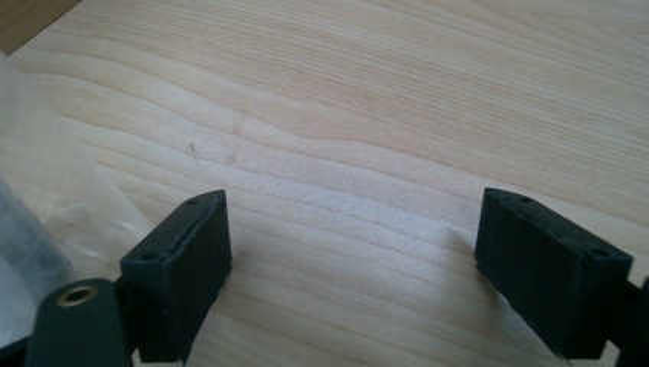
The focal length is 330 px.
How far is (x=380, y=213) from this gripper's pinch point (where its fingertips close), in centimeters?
1.1

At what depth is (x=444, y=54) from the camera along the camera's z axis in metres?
0.148

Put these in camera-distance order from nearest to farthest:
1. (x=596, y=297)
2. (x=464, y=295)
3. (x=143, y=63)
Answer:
1. (x=596, y=297)
2. (x=464, y=295)
3. (x=143, y=63)

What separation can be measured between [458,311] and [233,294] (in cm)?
6.5

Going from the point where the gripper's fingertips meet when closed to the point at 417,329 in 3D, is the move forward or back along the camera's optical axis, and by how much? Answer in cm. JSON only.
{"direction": "back", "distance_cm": 2.0}

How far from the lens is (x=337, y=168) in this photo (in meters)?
0.118

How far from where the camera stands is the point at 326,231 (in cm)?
10.7

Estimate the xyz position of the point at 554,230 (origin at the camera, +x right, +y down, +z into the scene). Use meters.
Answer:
(0.045, 0.009, 0.065)

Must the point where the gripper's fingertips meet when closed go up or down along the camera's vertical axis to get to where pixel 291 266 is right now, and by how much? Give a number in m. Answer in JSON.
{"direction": "down", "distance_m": 0.019}

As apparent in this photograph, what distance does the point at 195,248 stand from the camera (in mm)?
68

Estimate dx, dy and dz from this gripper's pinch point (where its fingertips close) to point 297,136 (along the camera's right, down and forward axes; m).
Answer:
(-0.019, -0.024, 0.013)

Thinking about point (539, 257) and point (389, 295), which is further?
point (389, 295)

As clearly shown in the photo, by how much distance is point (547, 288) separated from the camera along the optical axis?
6.5 centimetres

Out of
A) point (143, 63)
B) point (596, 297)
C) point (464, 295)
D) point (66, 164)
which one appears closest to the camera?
point (596, 297)

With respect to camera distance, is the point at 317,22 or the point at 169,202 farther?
the point at 317,22

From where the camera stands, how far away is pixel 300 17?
162 millimetres

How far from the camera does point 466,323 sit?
0.305ft

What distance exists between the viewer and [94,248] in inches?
3.61

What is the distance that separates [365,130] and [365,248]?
0.153 feet

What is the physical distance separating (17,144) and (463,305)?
0.543 feet

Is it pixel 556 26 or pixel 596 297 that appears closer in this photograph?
pixel 596 297

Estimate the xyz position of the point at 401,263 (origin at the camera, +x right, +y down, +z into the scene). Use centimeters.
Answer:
(2.4, 2.5, 10.2)

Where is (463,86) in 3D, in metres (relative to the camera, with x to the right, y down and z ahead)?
(0.058, -0.041, 0.138)

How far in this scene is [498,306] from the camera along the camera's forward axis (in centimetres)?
9.5

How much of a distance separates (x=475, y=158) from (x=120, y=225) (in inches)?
4.63

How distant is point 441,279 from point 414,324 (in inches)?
0.64

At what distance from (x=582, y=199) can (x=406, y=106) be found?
0.227 ft
